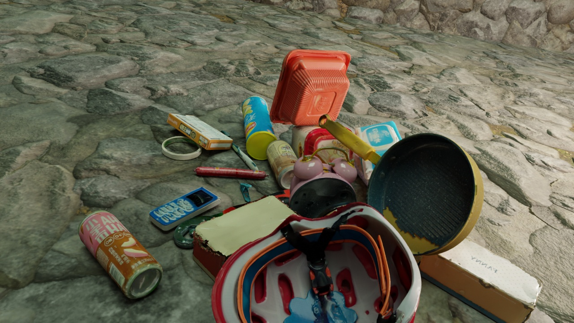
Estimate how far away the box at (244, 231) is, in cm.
65.2
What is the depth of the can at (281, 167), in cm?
86.2
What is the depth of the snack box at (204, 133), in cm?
94.8
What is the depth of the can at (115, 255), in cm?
58.8
